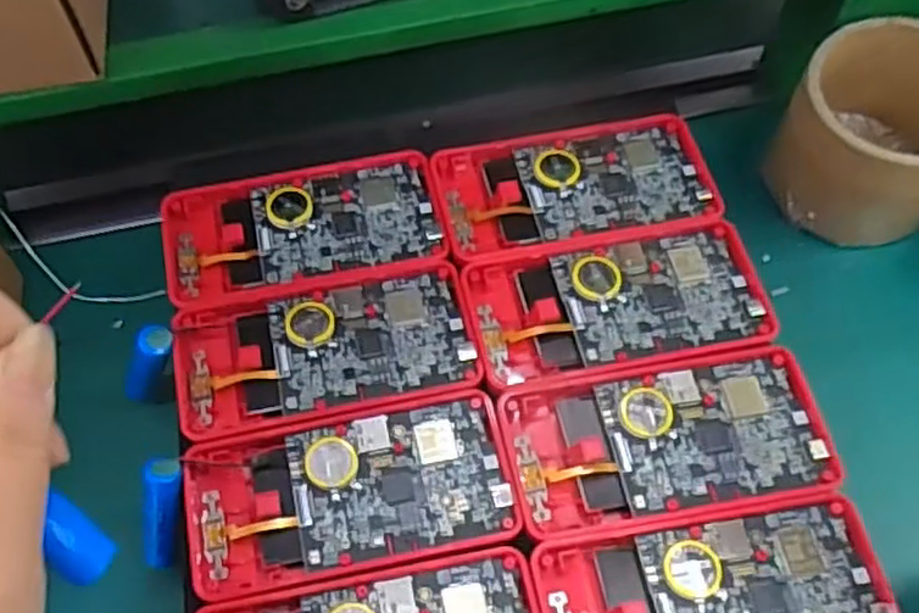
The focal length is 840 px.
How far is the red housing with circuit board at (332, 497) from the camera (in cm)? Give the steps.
Edges: (186, 531), (508, 465)
True size ≈ 12.6 cm
Size in the image = √((508 − 186)² + (531 − 465)²) = 329 px
Distance = focal length × true size ÷ size in the image = 840 × 12.6 ÷ 329 = 32.2 cm
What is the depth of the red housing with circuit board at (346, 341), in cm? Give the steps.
Edges: (175, 380), (469, 321)
True size ≈ 12.6 cm
Size in the image = √((469 − 175)² + (380 − 321)²) = 300 px
Distance = focal length × true size ÷ size in the image = 840 × 12.6 ÷ 300 = 35.3 cm
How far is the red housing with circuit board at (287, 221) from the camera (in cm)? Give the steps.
Edges: (162, 253), (434, 199)
True size ≈ 12.5 cm
Size in the image = √((434 − 162)² + (253 − 199)²) = 277 px
Distance = focal length × true size ÷ size in the image = 840 × 12.5 ÷ 277 = 37.9 cm
